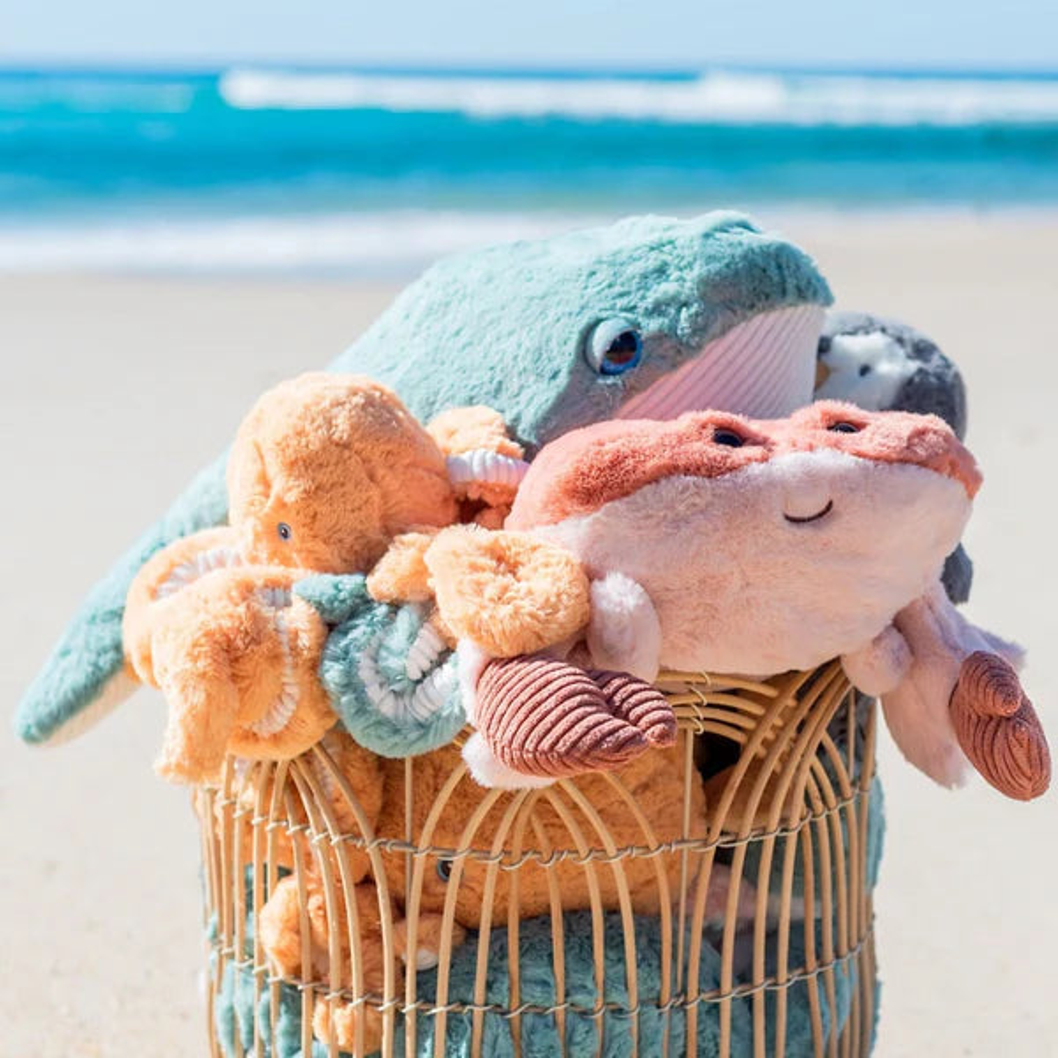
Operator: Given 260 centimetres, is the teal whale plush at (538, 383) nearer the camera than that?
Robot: yes
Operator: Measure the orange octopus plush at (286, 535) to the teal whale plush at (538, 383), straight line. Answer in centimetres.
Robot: 16.9 centimetres
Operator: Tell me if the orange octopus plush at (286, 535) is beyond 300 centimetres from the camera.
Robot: no
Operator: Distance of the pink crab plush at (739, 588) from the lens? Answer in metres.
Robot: 1.319 metres
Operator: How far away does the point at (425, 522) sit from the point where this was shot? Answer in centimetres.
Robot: 139.5 centimetres
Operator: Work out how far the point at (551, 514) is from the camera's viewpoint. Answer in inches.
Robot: 52.3 inches
